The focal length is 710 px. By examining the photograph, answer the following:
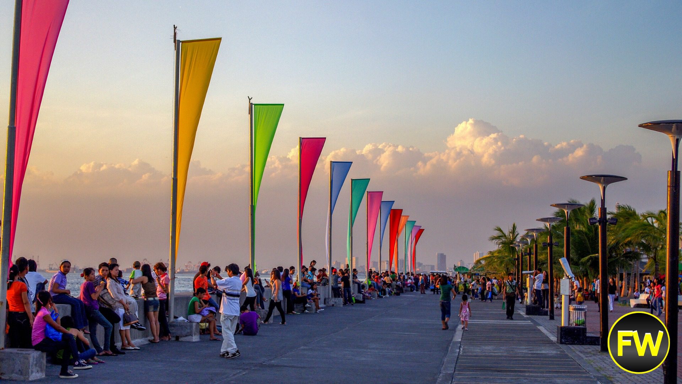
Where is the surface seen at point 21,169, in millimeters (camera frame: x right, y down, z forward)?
(-4880, -350, 10836)

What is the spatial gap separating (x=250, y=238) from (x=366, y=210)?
21983 millimetres

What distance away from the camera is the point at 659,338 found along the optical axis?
9.33m

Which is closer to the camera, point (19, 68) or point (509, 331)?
point (19, 68)

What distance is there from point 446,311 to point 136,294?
951 centimetres

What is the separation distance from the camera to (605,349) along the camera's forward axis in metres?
15.4

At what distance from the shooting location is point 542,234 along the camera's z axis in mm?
64125

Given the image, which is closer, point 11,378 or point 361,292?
point 11,378

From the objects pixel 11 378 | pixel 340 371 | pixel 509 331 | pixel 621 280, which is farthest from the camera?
pixel 621 280

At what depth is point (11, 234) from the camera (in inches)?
416

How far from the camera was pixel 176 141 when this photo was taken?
53.3 ft

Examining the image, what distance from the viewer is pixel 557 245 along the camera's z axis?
95.8ft

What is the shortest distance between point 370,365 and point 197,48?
8432 mm

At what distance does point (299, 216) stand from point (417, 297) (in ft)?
72.5

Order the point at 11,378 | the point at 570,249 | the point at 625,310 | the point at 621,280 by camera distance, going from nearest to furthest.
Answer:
the point at 11,378, the point at 625,310, the point at 570,249, the point at 621,280

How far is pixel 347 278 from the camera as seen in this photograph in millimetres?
34250

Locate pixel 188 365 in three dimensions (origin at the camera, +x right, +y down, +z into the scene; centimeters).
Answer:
(-258, 292, 1195)

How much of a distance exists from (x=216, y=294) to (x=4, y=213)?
355 inches

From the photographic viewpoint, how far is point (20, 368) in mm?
9836

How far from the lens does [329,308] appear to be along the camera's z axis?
30.1 m

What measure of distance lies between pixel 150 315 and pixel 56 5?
654 cm

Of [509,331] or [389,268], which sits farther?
[389,268]

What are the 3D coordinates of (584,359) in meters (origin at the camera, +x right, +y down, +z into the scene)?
(4.85, 3.32, 14.09)
